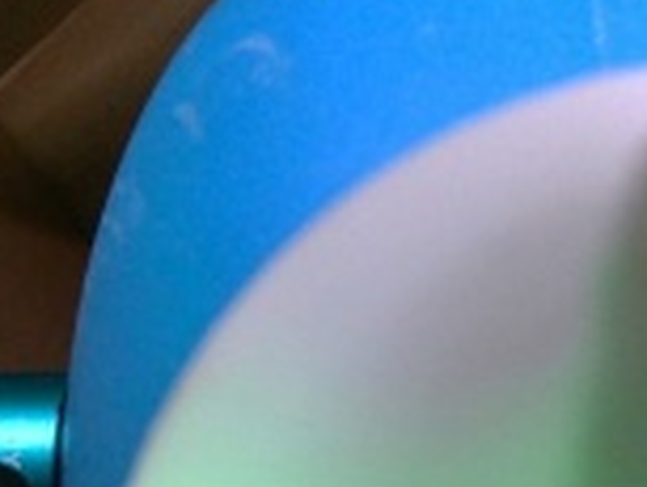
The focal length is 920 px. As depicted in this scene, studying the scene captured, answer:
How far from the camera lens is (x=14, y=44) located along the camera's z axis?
7.99 inches

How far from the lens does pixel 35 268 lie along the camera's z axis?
0.179 meters

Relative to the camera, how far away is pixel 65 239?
0.668 feet

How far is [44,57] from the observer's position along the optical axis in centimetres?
21.3

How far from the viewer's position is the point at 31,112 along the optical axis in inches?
8.44

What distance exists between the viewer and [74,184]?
0.703 feet
